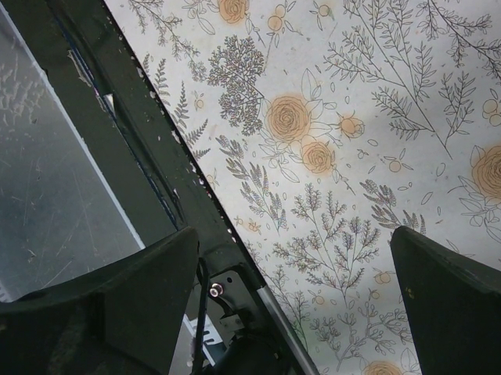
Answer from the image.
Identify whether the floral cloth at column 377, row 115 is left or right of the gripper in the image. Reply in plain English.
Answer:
To center on the floral cloth at column 377, row 115, the arm must translate right.
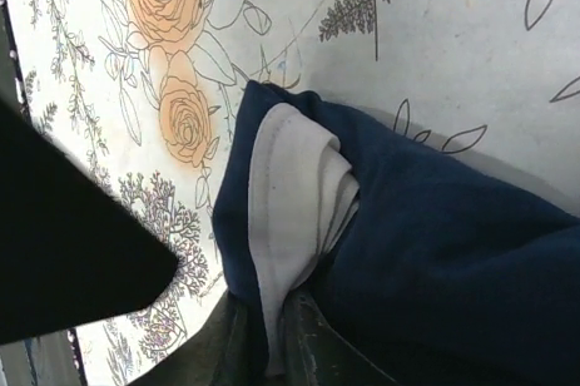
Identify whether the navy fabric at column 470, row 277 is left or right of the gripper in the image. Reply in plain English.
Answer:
To center on the navy fabric at column 470, row 277, the arm must translate right.
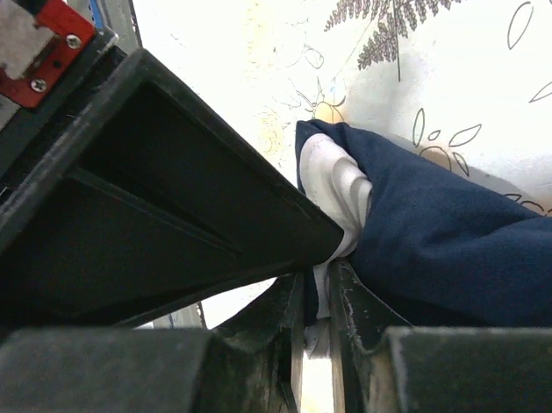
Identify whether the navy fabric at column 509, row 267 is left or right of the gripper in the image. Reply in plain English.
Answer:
To center on the navy fabric at column 509, row 267, the arm must translate right.
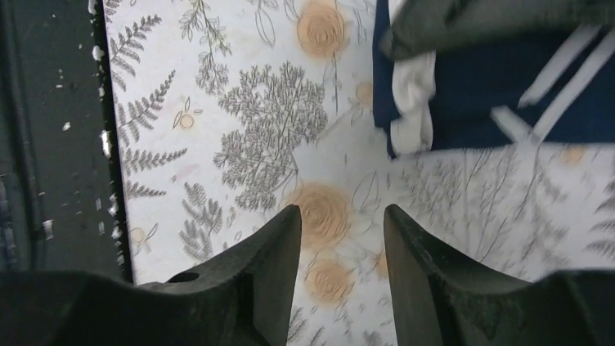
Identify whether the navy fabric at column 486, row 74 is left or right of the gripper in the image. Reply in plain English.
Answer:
To center on the navy fabric at column 486, row 74, the arm must translate right.
